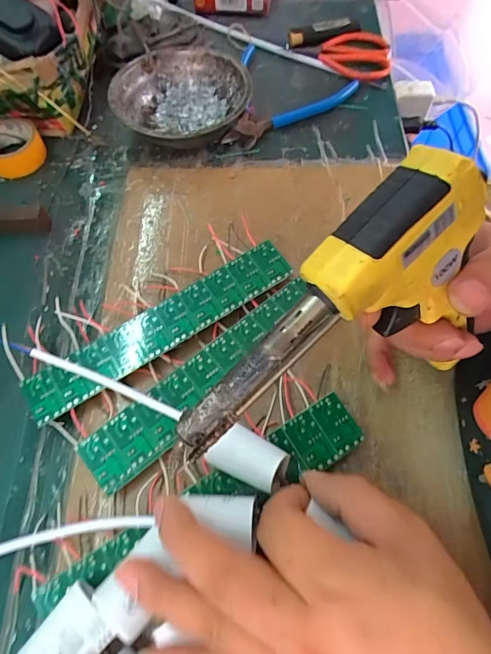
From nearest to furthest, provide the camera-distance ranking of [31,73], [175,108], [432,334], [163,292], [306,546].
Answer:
[306,546] < [432,334] < [163,292] < [31,73] < [175,108]

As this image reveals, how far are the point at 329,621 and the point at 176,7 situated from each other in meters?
0.605

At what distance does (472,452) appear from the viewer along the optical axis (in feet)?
0.810

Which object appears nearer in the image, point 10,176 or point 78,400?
point 78,400

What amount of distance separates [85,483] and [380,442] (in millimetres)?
191

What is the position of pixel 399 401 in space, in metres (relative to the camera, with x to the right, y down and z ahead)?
(0.105, 0.050, 0.284)

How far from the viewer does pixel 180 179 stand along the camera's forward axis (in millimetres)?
381

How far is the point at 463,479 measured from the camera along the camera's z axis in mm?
260

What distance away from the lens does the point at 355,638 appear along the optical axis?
0.512 ft

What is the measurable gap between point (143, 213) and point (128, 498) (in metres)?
0.228

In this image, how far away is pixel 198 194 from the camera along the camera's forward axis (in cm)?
37.2

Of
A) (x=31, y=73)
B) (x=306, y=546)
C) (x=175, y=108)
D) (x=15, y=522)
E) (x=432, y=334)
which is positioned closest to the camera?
(x=306, y=546)

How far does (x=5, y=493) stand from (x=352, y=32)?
0.554 meters

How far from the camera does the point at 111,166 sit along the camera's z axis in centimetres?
39.1

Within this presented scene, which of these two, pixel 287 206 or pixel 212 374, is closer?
pixel 212 374

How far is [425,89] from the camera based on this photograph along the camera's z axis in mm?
512

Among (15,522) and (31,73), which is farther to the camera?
(31,73)

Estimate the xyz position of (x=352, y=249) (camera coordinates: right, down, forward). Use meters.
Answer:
(0.044, -0.032, 0.170)

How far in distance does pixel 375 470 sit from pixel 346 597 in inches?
4.60

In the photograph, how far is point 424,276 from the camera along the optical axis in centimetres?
19.5

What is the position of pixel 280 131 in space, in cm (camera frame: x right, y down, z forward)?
(3.4, -19.1, 40.5)

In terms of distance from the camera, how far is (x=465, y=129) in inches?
42.65

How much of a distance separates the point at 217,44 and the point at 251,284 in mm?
337
